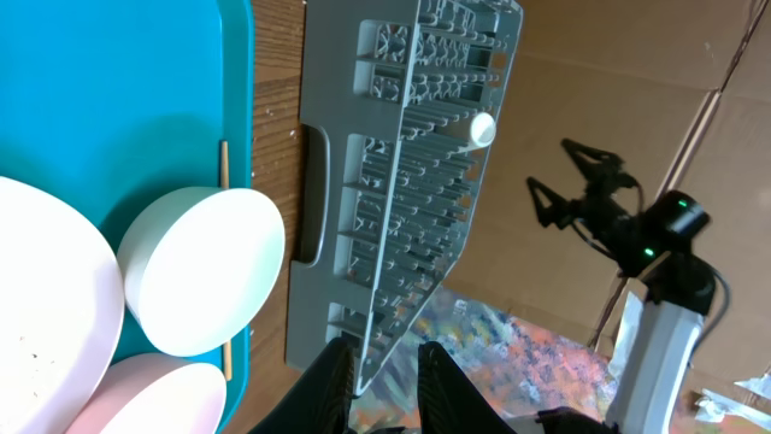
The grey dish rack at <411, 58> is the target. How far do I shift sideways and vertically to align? Right 2.0 centimetres / up 4.9 centimetres
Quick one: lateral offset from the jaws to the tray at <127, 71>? Left 14.5 centimetres
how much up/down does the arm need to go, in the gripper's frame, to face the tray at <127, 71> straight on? Up 5.0 centimetres
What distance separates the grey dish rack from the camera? 31.5 centimetres
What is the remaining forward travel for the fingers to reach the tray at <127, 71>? 16.0 centimetres
